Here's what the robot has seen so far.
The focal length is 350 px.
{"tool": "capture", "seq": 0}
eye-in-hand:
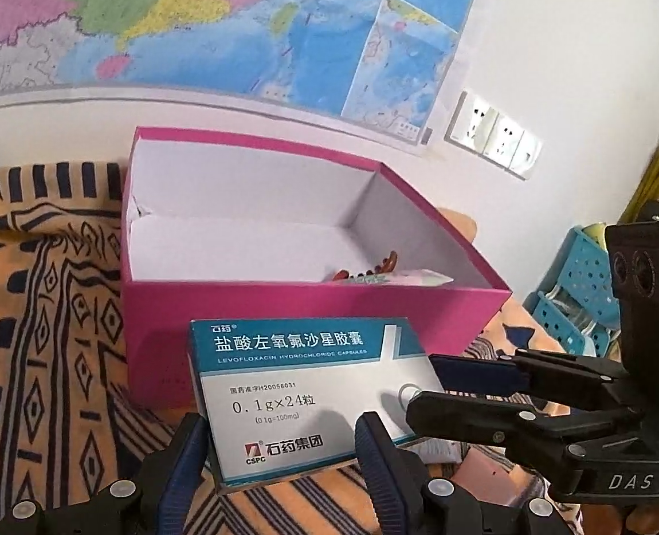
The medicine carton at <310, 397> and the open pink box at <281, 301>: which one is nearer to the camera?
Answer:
The medicine carton
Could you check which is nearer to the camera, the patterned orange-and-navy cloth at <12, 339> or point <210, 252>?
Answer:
The patterned orange-and-navy cloth at <12, 339>
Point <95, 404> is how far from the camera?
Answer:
170 millimeters
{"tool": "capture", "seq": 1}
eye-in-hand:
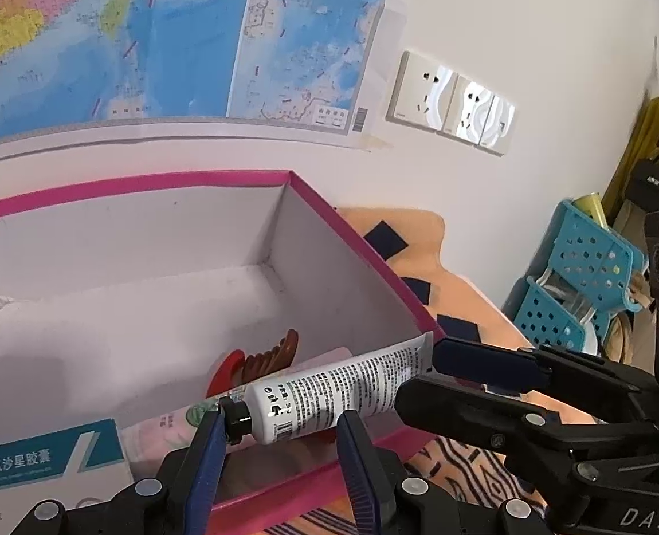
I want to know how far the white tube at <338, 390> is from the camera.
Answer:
128 millimeters
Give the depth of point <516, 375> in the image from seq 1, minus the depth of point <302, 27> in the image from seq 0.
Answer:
-191 millimeters
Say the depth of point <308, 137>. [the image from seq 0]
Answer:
423 millimeters
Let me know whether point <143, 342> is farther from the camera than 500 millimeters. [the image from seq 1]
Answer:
No
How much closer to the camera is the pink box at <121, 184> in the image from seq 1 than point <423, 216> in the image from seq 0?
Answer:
145 millimeters
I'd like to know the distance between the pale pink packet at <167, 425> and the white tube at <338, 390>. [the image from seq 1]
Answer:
96 millimeters
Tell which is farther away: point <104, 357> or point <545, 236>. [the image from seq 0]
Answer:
Point <545, 236>
